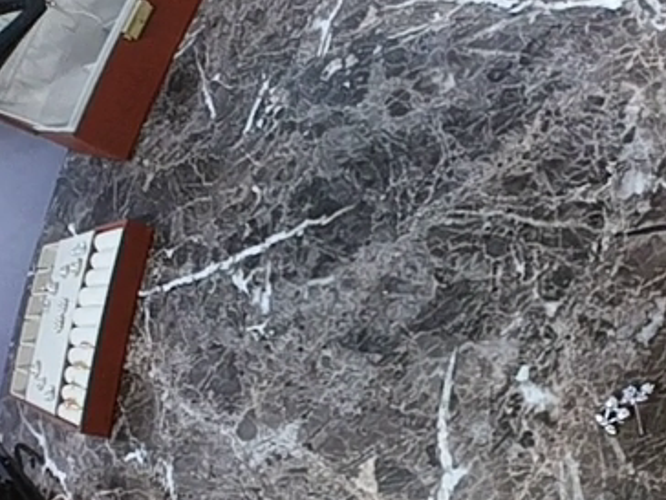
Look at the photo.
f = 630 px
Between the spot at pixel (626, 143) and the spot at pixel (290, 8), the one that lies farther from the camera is the spot at pixel (290, 8).
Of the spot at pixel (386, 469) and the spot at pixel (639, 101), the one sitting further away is the spot at pixel (386, 469).
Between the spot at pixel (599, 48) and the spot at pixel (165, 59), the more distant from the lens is the spot at pixel (165, 59).
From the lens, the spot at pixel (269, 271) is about 32.9cm away.
